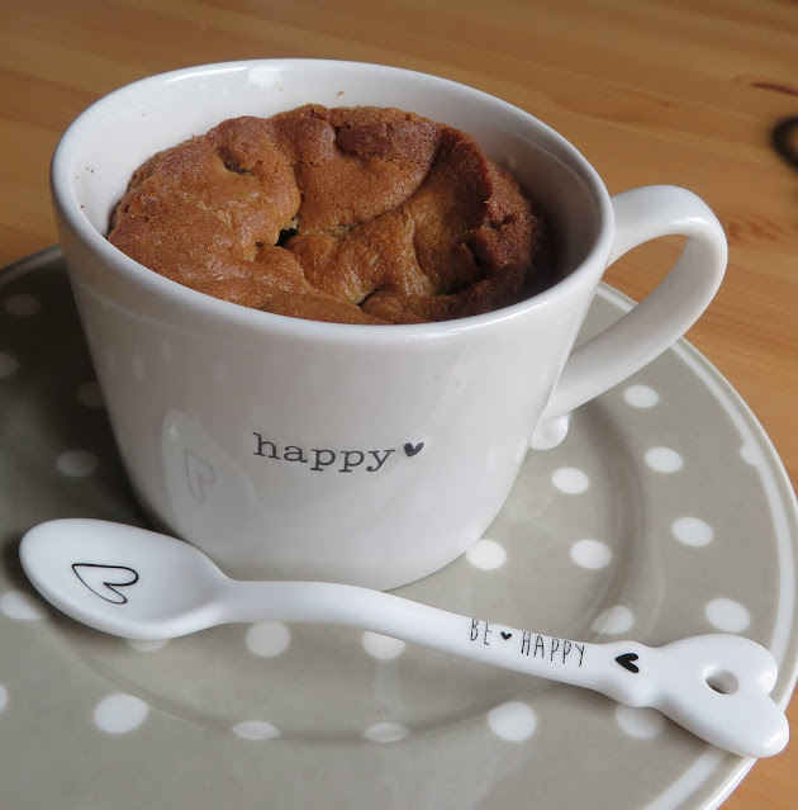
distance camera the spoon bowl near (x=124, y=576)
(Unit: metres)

I'd estimate 0.258 metres.

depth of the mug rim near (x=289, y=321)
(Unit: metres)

The depth is 0.223 metres.

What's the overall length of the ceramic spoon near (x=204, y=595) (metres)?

Roughly 0.132 metres at its longest.

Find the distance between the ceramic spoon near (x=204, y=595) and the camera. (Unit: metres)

0.256 metres or so.

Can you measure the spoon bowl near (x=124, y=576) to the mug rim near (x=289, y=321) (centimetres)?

They're about 6.4 centimetres apart.

